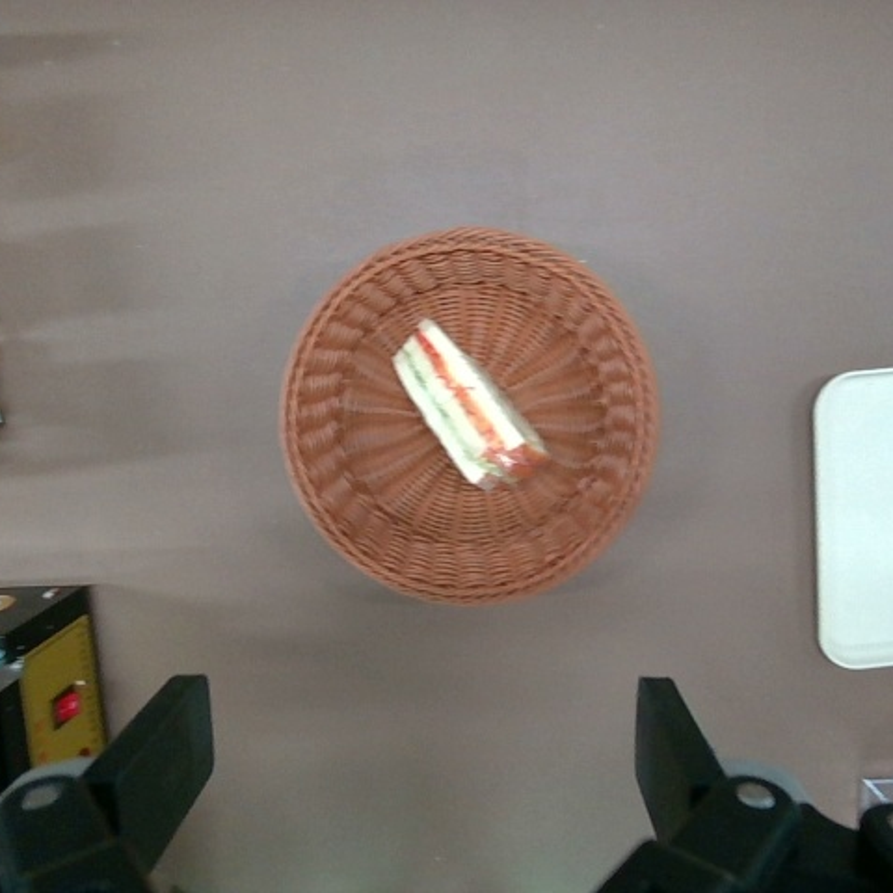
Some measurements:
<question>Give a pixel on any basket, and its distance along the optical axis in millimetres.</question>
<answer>(350, 503), 601 millimetres</answer>
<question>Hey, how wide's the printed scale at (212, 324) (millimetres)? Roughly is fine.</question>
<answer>I can't find the printed scale in this picture.</answer>
